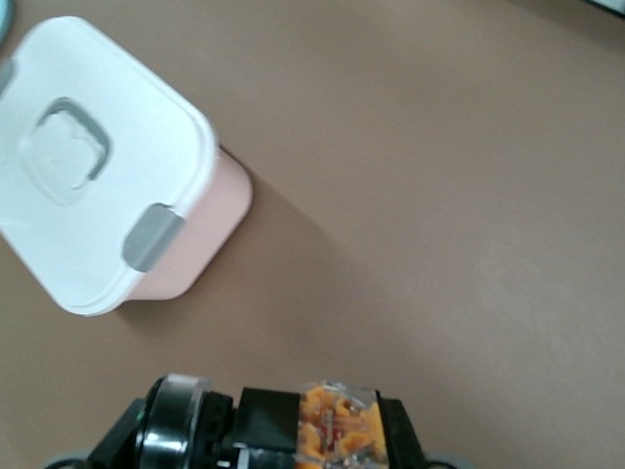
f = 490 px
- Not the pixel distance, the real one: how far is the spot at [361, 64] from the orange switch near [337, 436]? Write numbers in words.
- fifty-three centimetres
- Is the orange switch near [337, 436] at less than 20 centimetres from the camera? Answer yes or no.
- yes
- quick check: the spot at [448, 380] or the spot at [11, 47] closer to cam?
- the spot at [448, 380]
